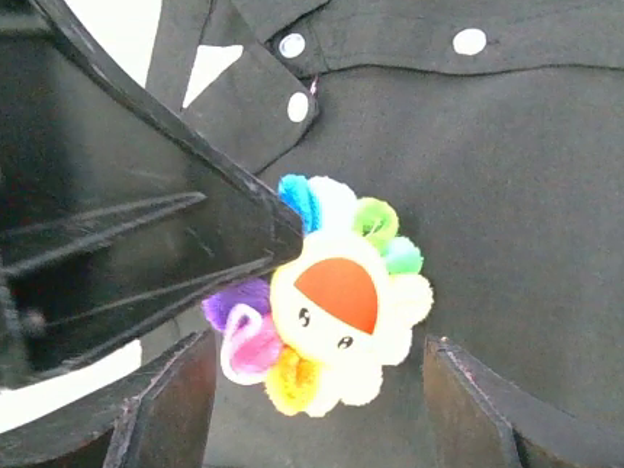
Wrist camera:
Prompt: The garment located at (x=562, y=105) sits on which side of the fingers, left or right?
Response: right

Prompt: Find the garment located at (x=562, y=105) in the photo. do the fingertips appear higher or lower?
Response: lower

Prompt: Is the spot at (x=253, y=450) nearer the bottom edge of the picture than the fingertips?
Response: yes

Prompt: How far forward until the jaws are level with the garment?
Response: approx. 9 cm

